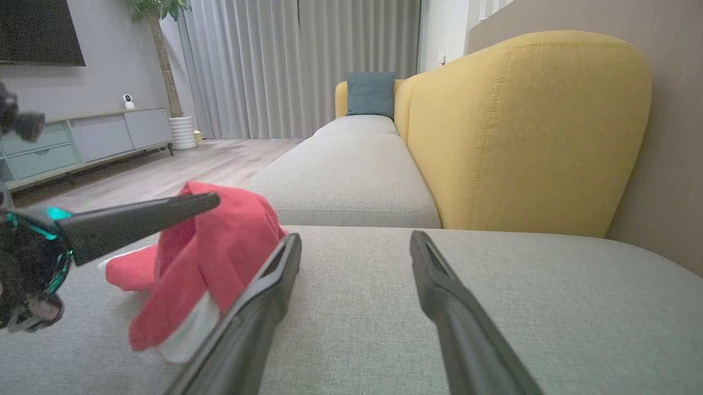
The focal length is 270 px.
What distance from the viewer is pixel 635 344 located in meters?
0.218

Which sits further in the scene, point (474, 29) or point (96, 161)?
point (96, 161)

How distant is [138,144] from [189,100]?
4.647ft

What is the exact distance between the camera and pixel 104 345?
0.230 meters

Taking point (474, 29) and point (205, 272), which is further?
point (474, 29)

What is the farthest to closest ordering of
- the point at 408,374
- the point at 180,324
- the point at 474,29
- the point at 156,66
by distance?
the point at 156,66 → the point at 474,29 → the point at 408,374 → the point at 180,324

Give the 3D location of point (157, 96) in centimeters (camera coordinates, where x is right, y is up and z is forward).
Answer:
(-221.0, 140.7, 301.0)

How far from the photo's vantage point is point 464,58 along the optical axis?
680 millimetres

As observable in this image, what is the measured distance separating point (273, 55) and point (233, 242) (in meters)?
3.881

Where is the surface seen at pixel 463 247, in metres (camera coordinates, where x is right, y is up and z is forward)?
(0.155, -0.038, 0.376)

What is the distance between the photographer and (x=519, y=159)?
1.566 feet

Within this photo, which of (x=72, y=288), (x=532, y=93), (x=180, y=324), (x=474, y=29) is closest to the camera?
(x=180, y=324)

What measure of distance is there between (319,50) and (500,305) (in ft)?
12.376

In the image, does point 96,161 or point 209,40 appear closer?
point 96,161

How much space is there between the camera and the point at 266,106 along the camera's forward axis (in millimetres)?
3613

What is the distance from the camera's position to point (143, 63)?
279.2cm

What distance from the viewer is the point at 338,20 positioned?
3170 mm

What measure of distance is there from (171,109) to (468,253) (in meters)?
3.758

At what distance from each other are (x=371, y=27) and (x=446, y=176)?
3354 millimetres

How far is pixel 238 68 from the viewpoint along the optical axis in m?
3.434

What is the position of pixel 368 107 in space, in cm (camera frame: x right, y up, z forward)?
(15.6, 106.7, 257.2)

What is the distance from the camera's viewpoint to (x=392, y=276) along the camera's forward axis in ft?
1.006

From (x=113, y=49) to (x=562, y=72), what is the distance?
359.3 centimetres
